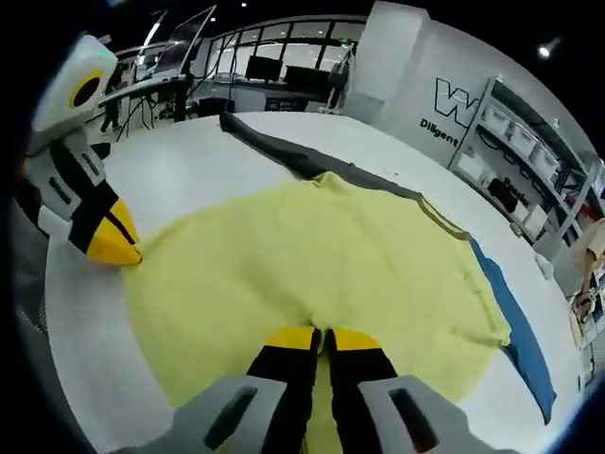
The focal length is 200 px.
At what distance from the camera does pixel (208, 202) appear? Measure in mm. -> About 180 mm from the camera.
Quick one: depth of pixel (311, 109)? Measure in mm. -> The depth is 2014 mm.
Could you tell me how far apart pixel (291, 254) and pixel (208, 202) really are? Measure in mm. -> It comes to 105 mm.
Along the viewing direction, how far away is pixel (291, 254)? Measure in mm. -> The camera is 156 mm from pixel (291, 254).
What's the distance from my viewpoint to pixel (216, 247)? Measure in mm. -> Close to 142 mm.
Pixel (274, 186) vs pixel (436, 386): how much deeper into the scene is the first? Measure in mm. -> My estimate is 126 mm.
Estimate the camera's range to pixel (322, 298). Measure in mm. -> The camera is 132 mm from pixel (322, 298).
